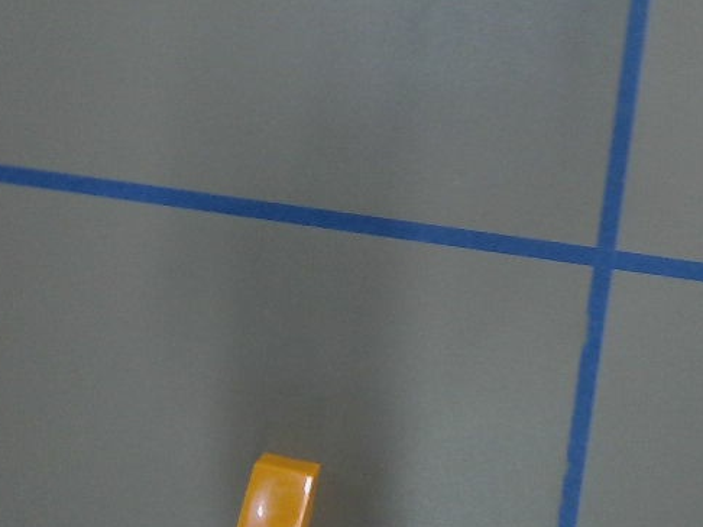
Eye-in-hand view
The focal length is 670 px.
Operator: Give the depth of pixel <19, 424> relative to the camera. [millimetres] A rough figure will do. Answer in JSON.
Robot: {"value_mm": 366}
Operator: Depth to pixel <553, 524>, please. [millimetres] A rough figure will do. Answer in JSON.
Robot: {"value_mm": 333}
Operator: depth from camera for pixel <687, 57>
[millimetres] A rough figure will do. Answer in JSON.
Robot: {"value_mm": 323}
